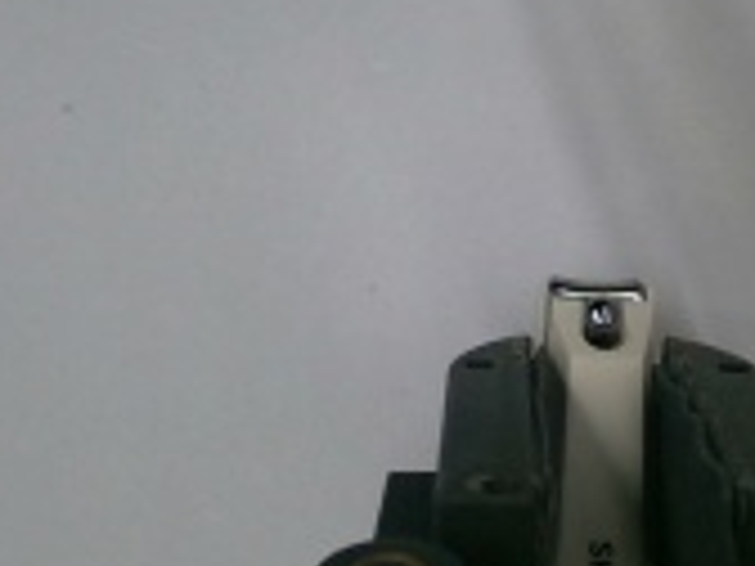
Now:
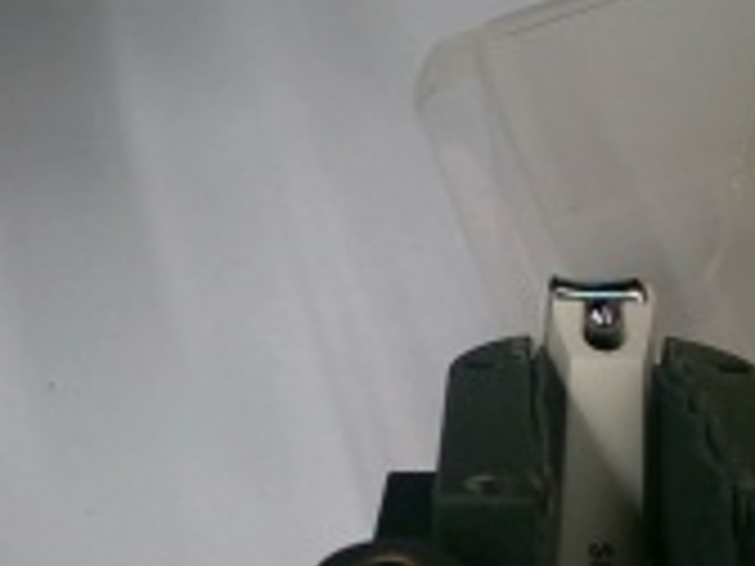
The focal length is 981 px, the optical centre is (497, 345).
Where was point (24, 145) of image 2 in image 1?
out of view
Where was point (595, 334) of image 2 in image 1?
moved
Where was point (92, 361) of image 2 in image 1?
out of view
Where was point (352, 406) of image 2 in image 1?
out of view
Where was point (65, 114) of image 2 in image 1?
out of view
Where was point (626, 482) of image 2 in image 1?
moved
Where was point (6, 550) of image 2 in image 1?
out of view
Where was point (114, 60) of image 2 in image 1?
out of view
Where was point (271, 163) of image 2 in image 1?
out of view
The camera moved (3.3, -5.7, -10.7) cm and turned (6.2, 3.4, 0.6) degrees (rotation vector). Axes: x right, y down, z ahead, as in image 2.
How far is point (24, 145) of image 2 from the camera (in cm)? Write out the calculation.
Match in image 1: out of view, so can't triangulate
Estimated depth ≈ 27.7 cm
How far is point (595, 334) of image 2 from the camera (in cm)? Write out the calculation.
Match in image 1: it moved, so can't triangulate
Estimated depth ≈ 8.6 cm
